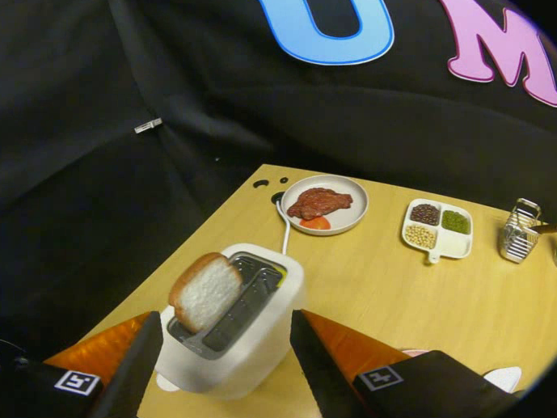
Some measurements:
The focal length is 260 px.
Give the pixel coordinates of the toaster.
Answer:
(234, 325)
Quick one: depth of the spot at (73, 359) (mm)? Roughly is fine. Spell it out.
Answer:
Sixty-six millimetres.
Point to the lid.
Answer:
Not in the image.
